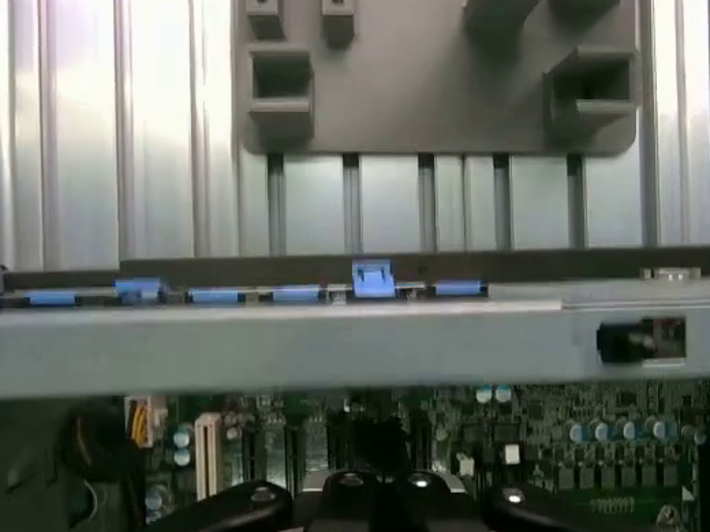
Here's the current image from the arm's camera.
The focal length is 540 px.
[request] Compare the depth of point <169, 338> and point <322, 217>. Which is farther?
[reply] point <322, 217>
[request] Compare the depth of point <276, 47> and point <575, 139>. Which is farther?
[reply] point <575, 139>
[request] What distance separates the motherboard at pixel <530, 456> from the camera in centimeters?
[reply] 26.0
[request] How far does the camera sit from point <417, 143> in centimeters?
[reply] 28.2
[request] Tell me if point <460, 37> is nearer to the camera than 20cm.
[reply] No
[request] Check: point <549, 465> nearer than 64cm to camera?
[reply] Yes
